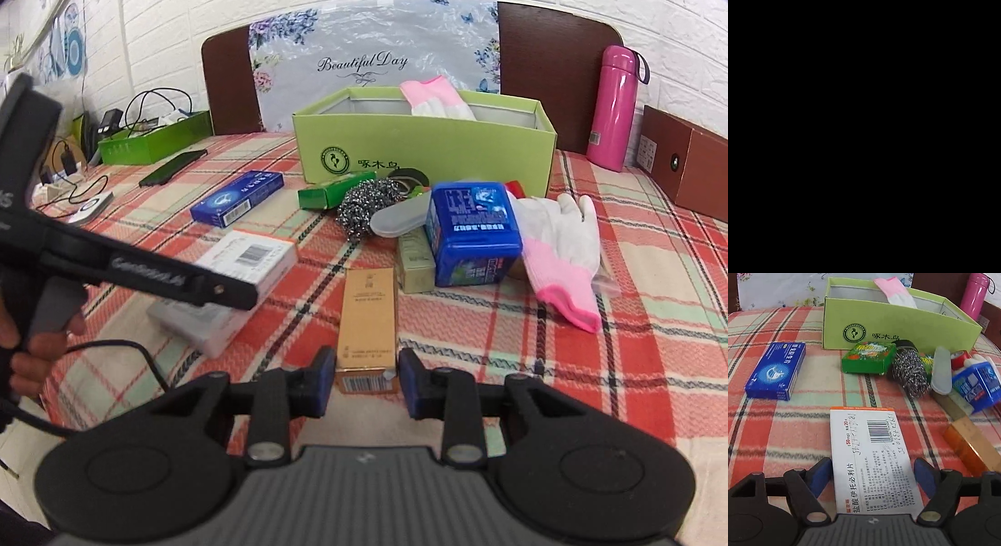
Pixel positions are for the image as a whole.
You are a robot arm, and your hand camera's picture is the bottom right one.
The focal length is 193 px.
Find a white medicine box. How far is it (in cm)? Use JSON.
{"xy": [872, 459], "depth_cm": 14.3}
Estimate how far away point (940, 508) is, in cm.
6.6
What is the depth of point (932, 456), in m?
0.189
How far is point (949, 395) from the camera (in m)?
0.232
